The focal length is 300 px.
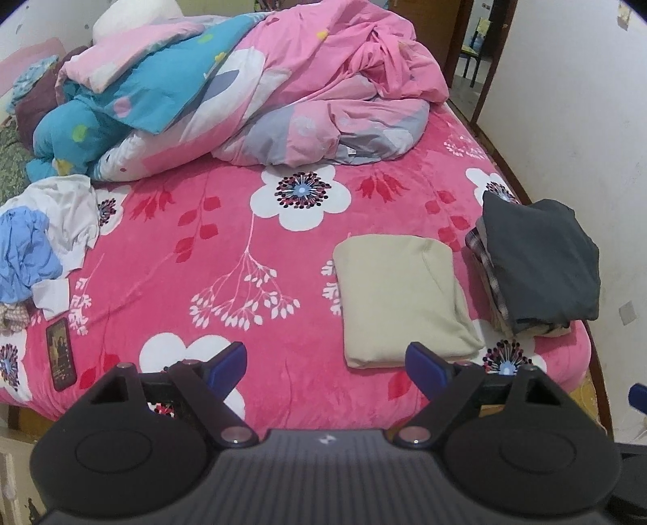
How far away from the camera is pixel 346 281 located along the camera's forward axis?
547mm

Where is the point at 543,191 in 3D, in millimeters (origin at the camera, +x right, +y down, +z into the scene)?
(1252, -521, 1361)

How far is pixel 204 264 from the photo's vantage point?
59.4 cm

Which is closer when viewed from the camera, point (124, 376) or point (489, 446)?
point (489, 446)

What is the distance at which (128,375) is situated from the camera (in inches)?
3.16

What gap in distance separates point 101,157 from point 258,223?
0.503 metres

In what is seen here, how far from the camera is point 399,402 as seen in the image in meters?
0.464

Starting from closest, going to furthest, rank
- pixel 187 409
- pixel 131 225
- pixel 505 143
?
1. pixel 187 409
2. pixel 131 225
3. pixel 505 143

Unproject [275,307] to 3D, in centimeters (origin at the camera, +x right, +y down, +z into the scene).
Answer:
(-9.0, 4.7, 55.0)

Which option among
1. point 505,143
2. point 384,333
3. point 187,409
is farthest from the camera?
point 505,143

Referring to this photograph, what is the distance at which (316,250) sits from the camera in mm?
625

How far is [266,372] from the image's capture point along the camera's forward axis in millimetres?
485

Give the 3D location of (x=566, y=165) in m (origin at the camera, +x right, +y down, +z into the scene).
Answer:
(1.261, -0.613, 1.132)

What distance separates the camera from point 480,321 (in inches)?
21.89

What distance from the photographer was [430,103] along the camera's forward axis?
0.986 meters

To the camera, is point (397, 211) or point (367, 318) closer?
point (367, 318)

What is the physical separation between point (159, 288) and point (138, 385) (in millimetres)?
558

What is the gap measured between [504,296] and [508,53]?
195.2 cm

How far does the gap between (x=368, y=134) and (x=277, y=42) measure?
1.150 feet

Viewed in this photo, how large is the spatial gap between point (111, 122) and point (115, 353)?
0.557m

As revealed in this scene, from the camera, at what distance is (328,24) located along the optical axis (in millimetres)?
616

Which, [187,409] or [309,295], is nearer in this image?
[187,409]

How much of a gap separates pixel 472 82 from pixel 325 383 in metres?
3.275
